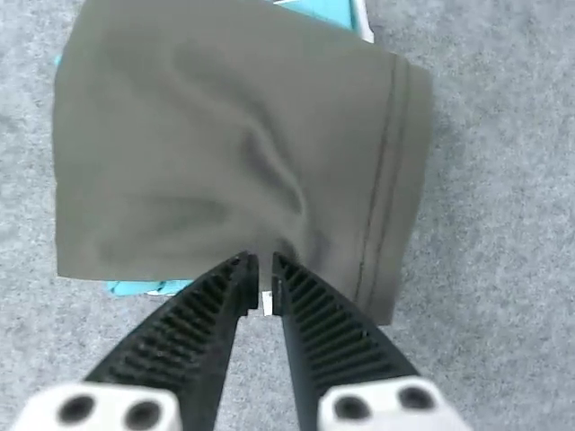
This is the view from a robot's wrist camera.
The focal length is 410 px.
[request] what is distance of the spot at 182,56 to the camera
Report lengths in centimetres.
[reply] The camera is 16.2 centimetres from the spot at 182,56.
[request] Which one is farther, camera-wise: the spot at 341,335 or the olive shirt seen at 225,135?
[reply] It's the olive shirt seen at 225,135.
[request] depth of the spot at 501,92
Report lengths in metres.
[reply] 0.240 metres.
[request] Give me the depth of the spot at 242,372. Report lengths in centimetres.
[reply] Approximately 25.6 centimetres.
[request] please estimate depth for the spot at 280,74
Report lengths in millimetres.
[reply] It's 162 millimetres away.
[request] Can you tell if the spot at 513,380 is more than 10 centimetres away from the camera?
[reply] Yes.
